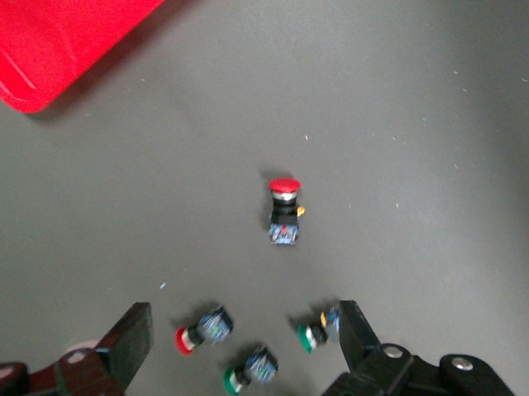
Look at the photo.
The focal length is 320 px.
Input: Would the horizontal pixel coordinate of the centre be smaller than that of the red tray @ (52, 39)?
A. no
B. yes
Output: A. no
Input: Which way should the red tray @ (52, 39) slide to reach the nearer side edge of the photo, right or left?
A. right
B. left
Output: B. left
